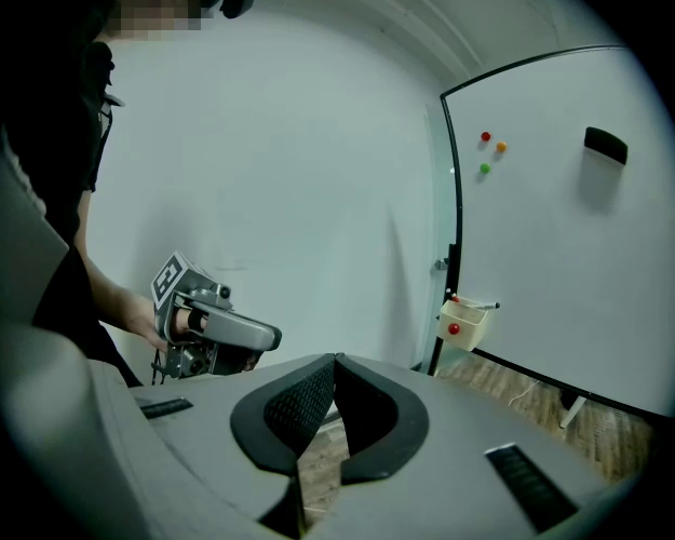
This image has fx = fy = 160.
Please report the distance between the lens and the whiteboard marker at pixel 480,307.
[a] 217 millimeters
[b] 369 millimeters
[b]
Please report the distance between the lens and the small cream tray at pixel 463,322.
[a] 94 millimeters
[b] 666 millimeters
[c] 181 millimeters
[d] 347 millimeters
[d]
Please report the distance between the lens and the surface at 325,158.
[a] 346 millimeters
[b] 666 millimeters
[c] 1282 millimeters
[b]
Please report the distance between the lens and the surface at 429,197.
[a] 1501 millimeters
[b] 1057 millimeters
[b]
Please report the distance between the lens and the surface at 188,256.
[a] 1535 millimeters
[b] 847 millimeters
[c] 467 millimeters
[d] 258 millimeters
[c]
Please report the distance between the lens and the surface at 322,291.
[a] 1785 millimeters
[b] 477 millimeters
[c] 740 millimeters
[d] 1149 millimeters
[c]
